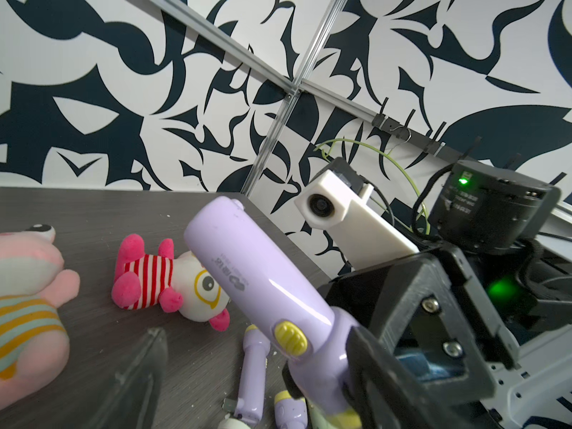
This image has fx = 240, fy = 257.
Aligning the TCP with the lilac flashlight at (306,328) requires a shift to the right.
